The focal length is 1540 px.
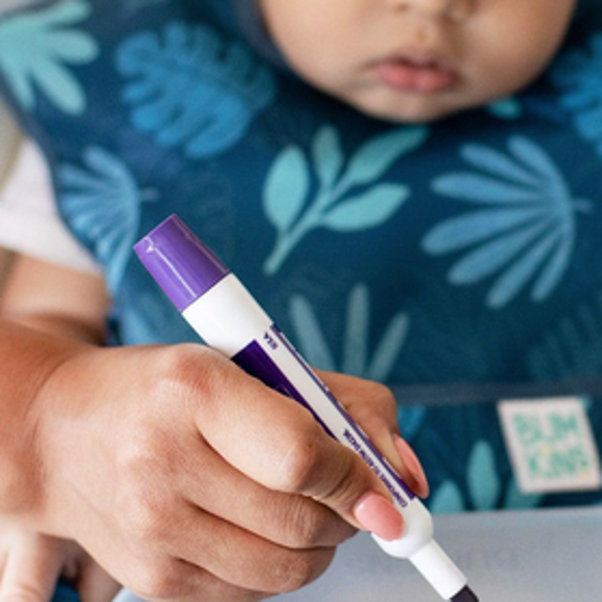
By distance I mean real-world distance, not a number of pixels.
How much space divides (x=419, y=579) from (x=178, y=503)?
0.17 m

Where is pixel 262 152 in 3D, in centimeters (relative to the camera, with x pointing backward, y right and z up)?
(-93, -2, 9)

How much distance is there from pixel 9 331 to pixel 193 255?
93 mm

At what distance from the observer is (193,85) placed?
0.96m

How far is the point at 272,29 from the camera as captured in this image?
972 millimetres

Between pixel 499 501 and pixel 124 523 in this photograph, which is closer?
pixel 124 523

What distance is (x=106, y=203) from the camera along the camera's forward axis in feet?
3.00

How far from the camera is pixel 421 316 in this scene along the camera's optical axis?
0.89 meters

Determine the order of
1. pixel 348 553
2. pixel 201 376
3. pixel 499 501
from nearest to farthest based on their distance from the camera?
pixel 201 376 → pixel 348 553 → pixel 499 501

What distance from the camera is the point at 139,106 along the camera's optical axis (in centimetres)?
94

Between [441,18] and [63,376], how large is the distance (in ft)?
1.28

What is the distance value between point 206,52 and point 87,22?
8cm

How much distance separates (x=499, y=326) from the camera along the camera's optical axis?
0.90 meters

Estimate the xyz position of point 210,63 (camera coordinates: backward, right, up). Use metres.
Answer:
(-0.96, -0.06, 0.15)

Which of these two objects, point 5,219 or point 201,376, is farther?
point 5,219

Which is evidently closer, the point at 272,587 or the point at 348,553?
the point at 272,587

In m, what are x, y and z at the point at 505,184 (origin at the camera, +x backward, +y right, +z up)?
(-0.94, 0.13, 0.07)

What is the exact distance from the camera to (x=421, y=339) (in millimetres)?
885

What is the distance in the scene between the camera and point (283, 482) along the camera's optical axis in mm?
509

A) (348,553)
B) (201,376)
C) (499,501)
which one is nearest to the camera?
(201,376)

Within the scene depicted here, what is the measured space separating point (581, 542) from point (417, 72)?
1.05ft

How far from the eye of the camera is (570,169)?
0.96 meters

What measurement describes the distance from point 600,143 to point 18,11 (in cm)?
37
